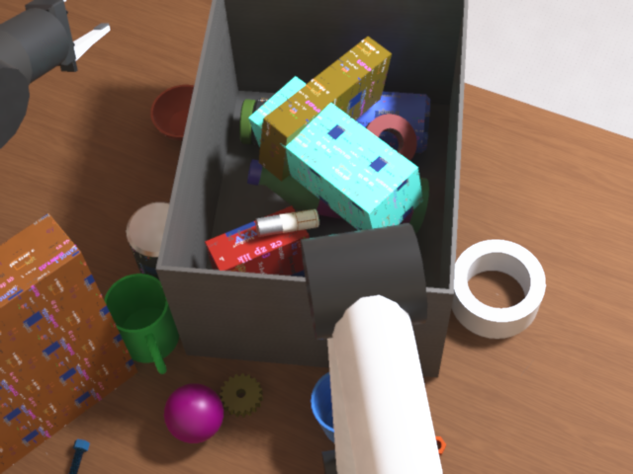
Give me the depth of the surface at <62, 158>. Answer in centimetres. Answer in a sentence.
The z-distance from the camera to the surface at <62, 158> is 139 cm.
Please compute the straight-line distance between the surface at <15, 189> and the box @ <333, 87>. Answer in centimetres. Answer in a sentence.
A straight line from the surface at <15, 189> to the box @ <333, 87> would be 46 cm long.
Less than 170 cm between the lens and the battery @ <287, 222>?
yep
